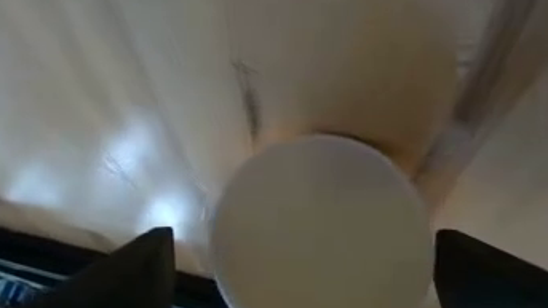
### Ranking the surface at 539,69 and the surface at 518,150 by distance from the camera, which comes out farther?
The surface at 518,150.

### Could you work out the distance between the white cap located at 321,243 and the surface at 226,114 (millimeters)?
Approx. 35 mm.

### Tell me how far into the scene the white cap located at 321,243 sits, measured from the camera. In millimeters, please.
Approx. 100 mm.

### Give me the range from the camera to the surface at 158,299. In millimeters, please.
Approx. 92 mm.

